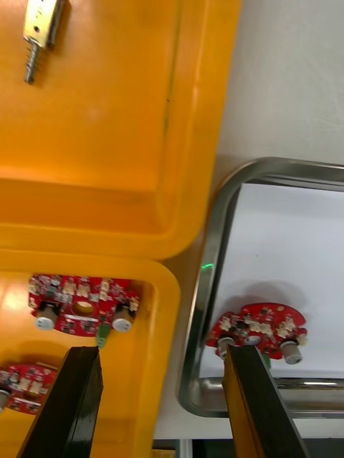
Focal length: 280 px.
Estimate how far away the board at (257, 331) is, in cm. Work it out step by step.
Actual size ≈ 9.3 cm
Endpoints: (211, 328), (306, 335)
Apparent size = √((306 − 211)² + (335 − 328)²) = 95 px
Distance from the camera = focal length × actual size / apparent size = 280 × 9.3 / 95 = 27.4 cm
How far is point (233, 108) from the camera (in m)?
0.197
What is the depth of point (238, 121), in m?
0.200
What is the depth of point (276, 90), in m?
0.194
